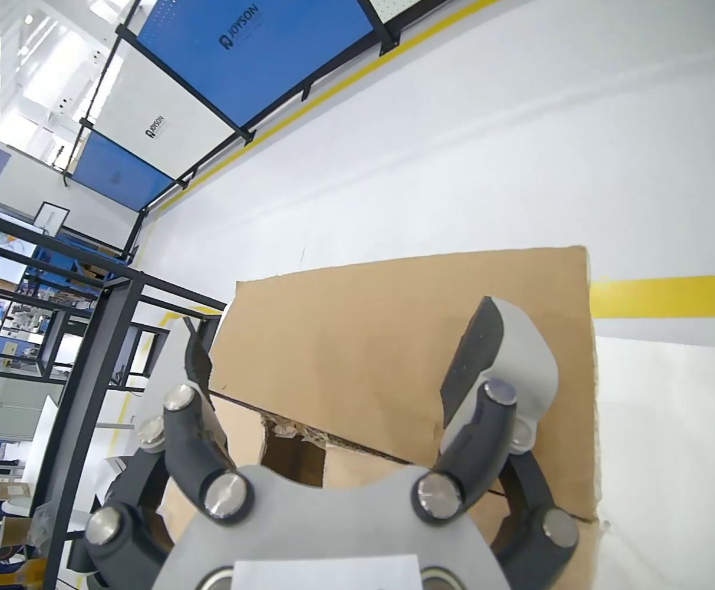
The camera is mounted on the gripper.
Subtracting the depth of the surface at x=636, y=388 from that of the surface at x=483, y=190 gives 851 mm.
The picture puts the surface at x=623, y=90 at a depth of 847 mm.
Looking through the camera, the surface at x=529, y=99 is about 1049 mm away.
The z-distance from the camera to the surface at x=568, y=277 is 116 mm.
